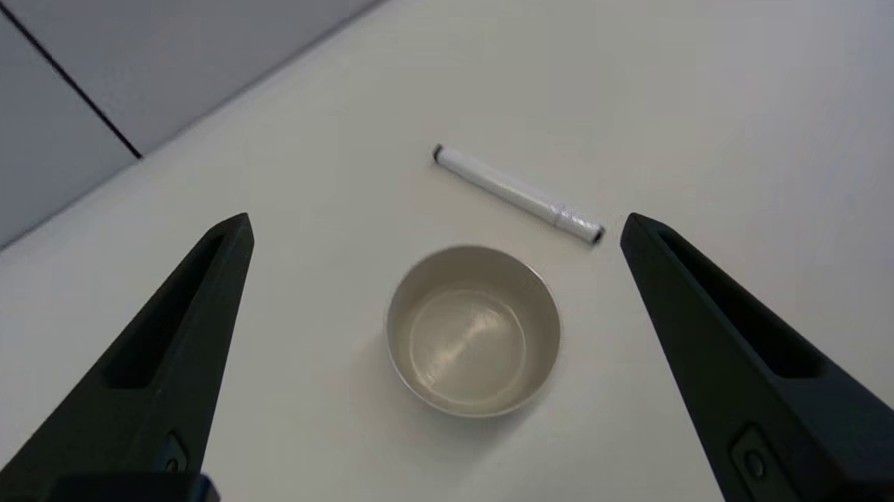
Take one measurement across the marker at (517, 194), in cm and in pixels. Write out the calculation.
True size ≈ 15.5 cm
Opposite edges: (434, 151), (601, 238)
Size in the image = sqrt((601 - 434)^2 + (238 - 151)^2) = 188 px
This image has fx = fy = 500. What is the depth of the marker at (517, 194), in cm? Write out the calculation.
Depth = focal length * true size / size in the image = 500 * 15.5 / 188 = 41.2 cm
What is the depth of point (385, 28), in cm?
50.4
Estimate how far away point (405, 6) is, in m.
0.52
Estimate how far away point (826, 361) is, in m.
0.08
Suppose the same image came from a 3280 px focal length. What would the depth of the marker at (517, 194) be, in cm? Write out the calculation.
Depth = focal length * true size / size in the image = 3280 * 15.5 / 188 = 270.4 cm
